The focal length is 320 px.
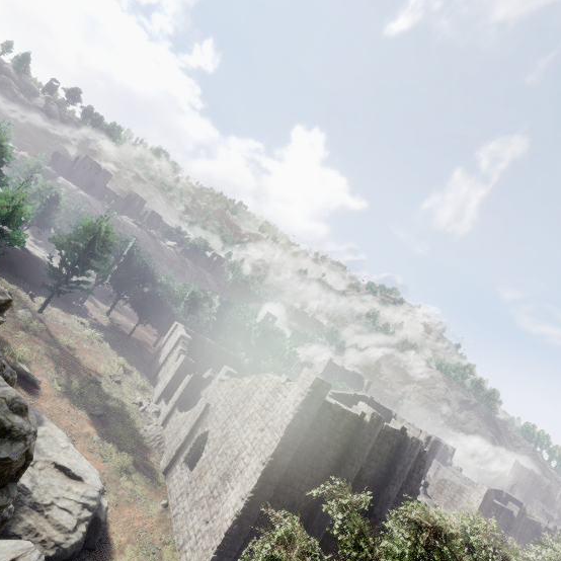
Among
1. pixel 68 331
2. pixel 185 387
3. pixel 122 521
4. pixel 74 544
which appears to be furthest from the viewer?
pixel 68 331

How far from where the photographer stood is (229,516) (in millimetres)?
16829

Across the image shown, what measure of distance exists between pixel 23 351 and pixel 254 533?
20.3m

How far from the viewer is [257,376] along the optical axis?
22309mm

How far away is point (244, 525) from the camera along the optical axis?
661 inches

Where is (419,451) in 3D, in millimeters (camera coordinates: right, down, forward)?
(9524, 11715, 22368)

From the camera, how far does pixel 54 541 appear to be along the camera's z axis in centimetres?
1295

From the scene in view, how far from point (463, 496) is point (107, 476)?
38253 millimetres

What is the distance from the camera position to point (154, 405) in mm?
31859

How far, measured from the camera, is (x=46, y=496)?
46.0 ft

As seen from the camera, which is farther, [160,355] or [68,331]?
[160,355]

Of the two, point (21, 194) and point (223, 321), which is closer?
point (21, 194)

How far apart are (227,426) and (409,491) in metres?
13.4

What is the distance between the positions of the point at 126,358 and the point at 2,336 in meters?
15.5

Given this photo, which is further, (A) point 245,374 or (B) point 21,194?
(A) point 245,374

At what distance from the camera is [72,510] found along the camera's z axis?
14119 millimetres

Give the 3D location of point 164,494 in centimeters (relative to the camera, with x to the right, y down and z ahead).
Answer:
(-798, 1475, 2254)

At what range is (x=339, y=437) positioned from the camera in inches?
754

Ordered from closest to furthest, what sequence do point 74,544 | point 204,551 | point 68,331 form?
point 74,544 → point 204,551 → point 68,331

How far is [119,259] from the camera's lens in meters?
44.2

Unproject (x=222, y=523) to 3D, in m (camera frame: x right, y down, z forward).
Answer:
(-3.02, 12.56, 16.98)

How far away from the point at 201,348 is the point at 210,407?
2093 cm

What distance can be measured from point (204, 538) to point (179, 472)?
6.75 metres
